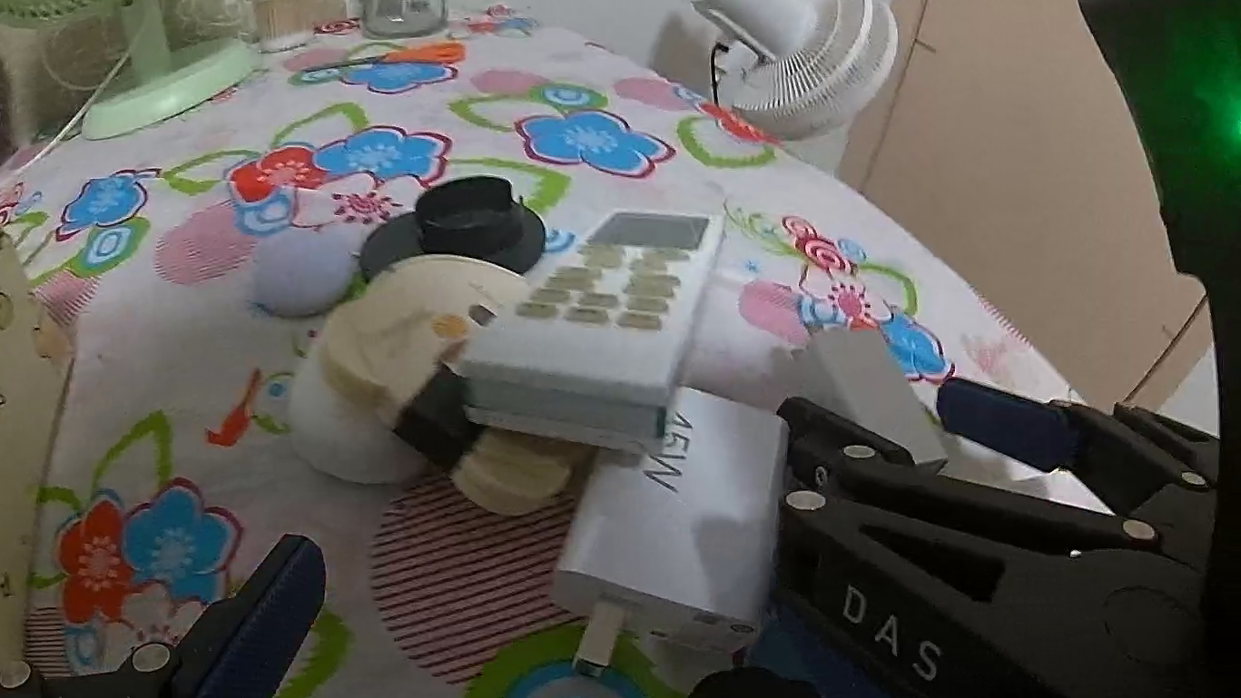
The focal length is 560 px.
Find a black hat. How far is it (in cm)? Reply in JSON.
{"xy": [469, 221], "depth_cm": 20.0}
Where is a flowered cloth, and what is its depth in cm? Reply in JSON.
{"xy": [449, 111], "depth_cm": 29.6}
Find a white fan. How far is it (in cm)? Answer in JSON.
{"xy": [803, 39], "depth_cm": 55.4}
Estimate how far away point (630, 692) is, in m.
0.112
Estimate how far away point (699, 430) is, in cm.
12.8
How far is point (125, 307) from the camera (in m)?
0.181
